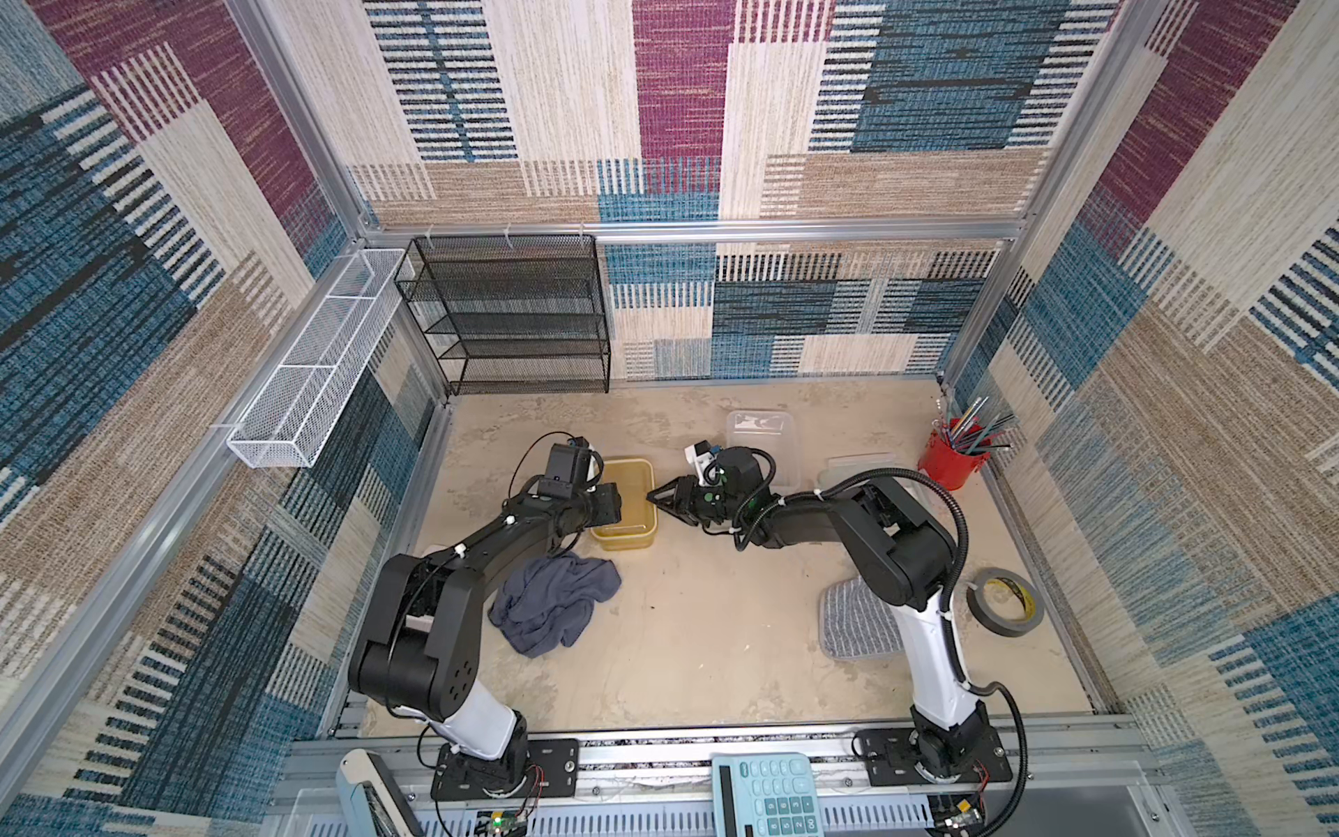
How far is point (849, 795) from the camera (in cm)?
73.2
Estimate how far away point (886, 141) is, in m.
0.86
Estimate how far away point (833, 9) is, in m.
0.71
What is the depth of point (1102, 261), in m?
0.81
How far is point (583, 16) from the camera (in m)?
0.71
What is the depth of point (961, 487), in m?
1.04
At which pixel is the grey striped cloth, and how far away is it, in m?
(855, 624), 0.870 m
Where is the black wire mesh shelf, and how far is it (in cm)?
(500, 313), 111.4 cm
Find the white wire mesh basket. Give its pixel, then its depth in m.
(299, 402), 0.739 m
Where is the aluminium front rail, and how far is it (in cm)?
(667, 766), 76.6 cm
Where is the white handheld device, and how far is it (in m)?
(367, 804), 0.700 m
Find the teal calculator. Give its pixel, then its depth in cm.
(754, 793), 71.0 cm
